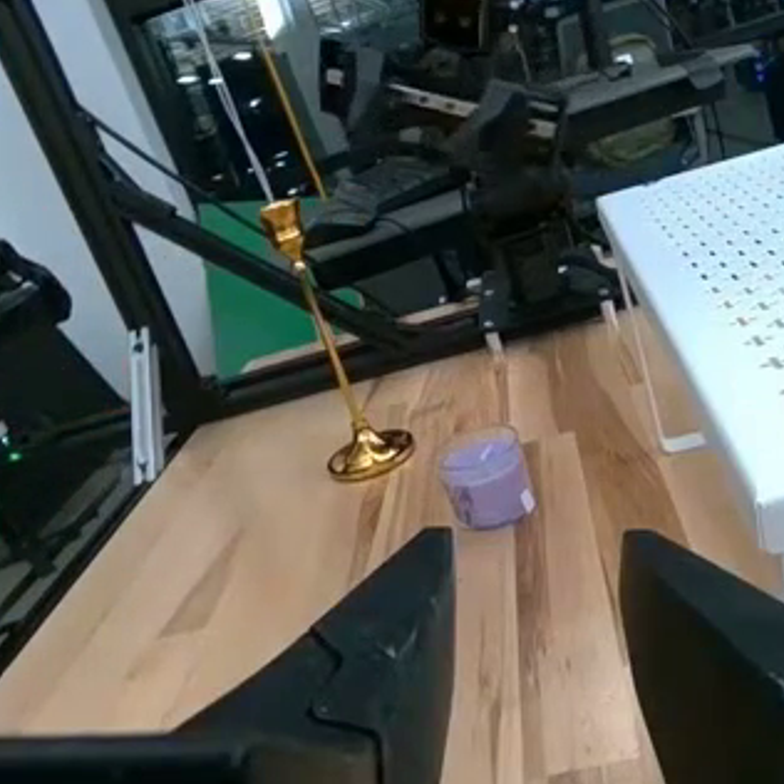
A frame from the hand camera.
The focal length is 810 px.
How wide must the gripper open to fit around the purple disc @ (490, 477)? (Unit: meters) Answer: Around 0.048m across.
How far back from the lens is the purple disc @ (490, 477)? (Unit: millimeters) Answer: Maybe 453mm.
